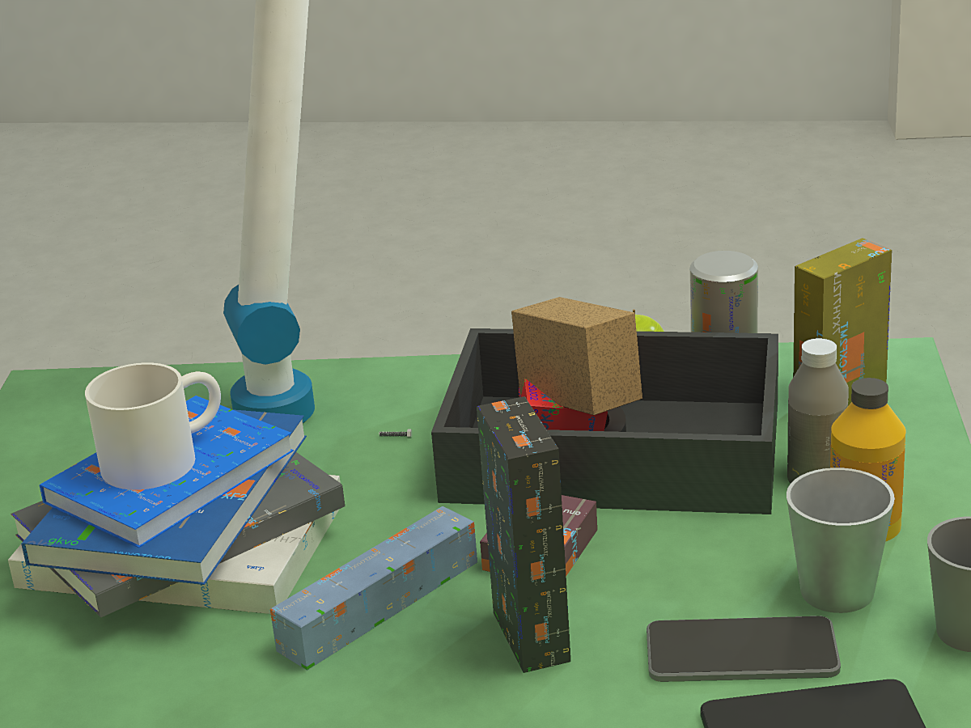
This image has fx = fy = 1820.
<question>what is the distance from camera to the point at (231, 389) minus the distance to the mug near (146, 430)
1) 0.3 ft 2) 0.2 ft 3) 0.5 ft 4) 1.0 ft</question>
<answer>4)</answer>
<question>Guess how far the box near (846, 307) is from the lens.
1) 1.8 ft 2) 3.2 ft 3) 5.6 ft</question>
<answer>3)</answer>
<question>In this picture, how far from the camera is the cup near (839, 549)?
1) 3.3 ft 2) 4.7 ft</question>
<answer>2)</answer>
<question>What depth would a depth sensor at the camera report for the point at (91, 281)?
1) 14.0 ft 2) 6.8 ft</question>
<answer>1)</answer>
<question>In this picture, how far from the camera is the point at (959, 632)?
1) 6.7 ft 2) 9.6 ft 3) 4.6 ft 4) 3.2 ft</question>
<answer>3)</answer>
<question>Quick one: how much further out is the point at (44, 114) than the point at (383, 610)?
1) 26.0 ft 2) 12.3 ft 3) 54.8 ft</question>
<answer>2)</answer>
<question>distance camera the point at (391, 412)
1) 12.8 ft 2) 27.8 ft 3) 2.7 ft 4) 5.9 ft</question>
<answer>4)</answer>
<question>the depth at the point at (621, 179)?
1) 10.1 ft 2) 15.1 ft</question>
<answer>2)</answer>
